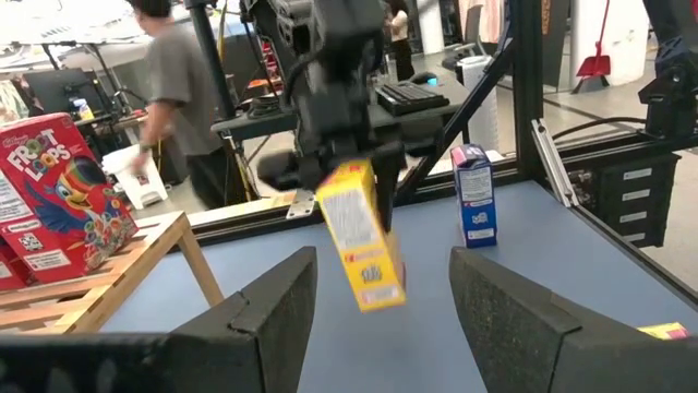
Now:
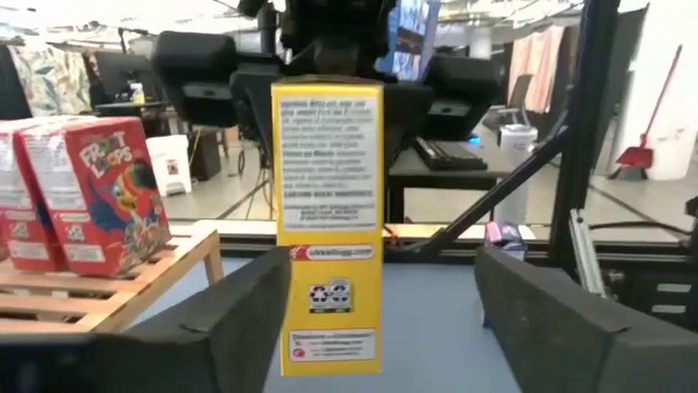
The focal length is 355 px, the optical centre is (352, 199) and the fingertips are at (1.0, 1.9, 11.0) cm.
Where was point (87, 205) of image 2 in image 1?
[32, 210]
